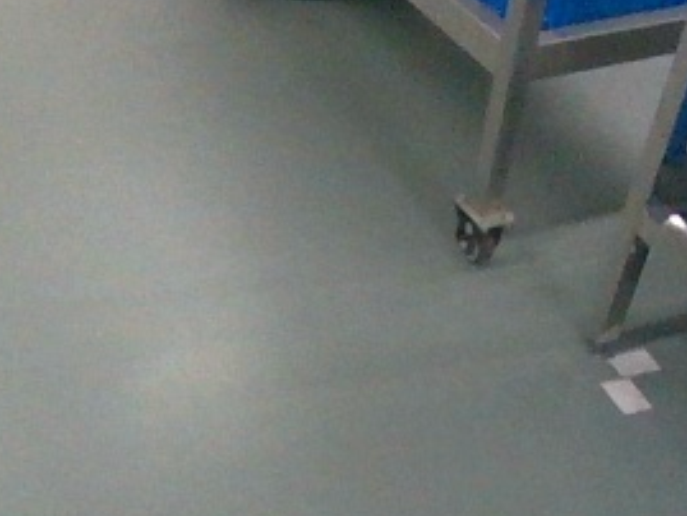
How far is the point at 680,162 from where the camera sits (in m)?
1.47

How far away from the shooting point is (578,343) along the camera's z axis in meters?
1.67

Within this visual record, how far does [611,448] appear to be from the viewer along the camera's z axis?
58.64 inches

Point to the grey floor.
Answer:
(31, 364)

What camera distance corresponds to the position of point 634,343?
1.68 m

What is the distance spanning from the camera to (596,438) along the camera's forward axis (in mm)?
1502

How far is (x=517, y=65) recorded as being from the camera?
1.61 metres
